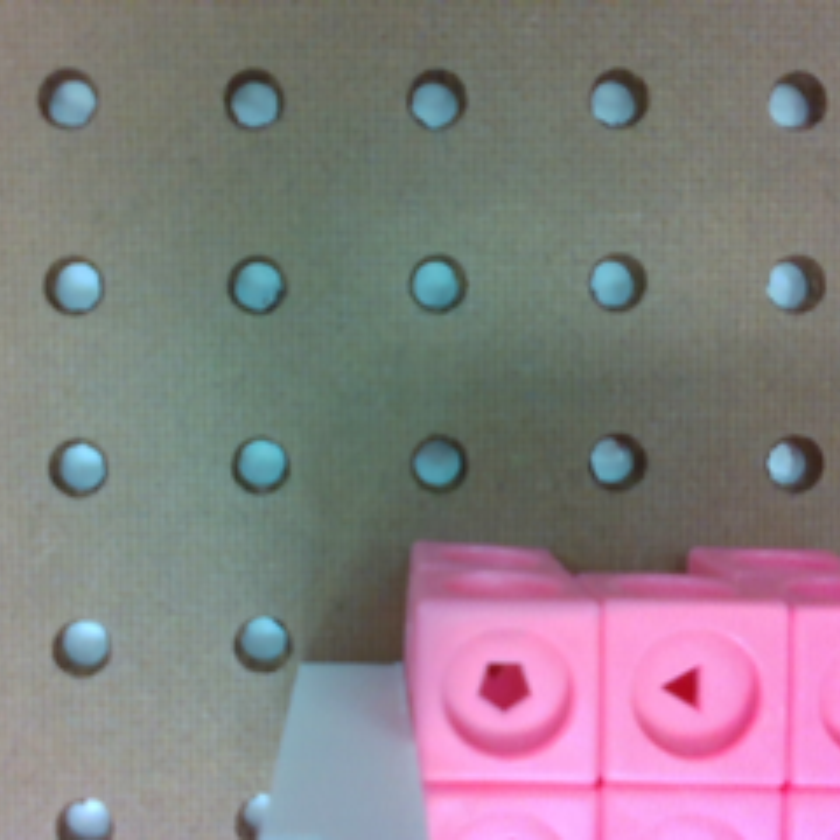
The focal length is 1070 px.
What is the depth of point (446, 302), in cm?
15.4
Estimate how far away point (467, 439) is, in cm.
15.2
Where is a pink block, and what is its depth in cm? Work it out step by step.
Location: (694, 649)
Edge pixels: (603, 680), (785, 680)
Apparent size = 785 − 603 = 182 px
Real size ≈ 1.9 cm
Depth = focal length × real size ÷ apparent size = 1070 × 1.9 ÷ 182 = 11.2 cm
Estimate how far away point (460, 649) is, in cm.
11.5
